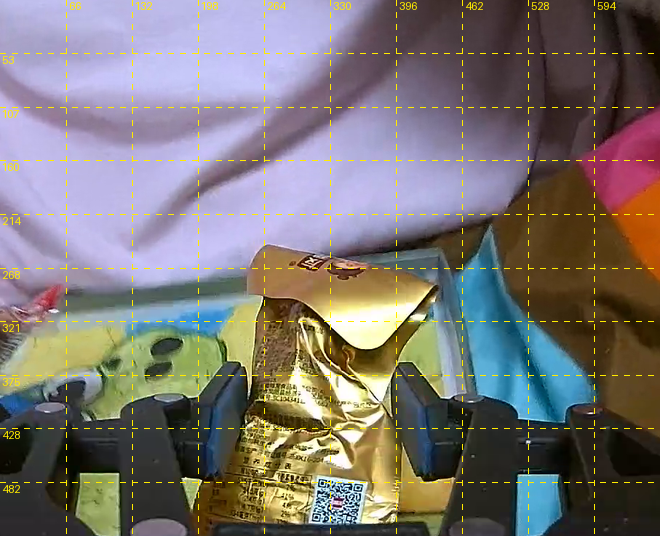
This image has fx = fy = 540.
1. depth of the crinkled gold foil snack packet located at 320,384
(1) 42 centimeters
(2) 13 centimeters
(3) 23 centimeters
(2) 13 centimeters
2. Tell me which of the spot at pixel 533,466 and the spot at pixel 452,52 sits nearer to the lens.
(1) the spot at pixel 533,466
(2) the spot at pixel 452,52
(1) the spot at pixel 533,466
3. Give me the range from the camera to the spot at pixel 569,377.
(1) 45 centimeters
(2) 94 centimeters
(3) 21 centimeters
(3) 21 centimeters
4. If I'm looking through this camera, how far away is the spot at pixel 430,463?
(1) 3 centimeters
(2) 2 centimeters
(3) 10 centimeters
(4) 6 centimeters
(3) 10 centimeters
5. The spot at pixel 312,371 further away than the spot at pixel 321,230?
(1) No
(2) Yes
(1) No
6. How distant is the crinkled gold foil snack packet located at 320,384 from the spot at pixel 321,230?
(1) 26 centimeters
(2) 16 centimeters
(1) 26 centimeters
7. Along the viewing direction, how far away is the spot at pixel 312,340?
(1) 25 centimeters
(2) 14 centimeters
(2) 14 centimeters
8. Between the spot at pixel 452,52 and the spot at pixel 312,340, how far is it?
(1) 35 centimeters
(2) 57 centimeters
(1) 35 centimeters
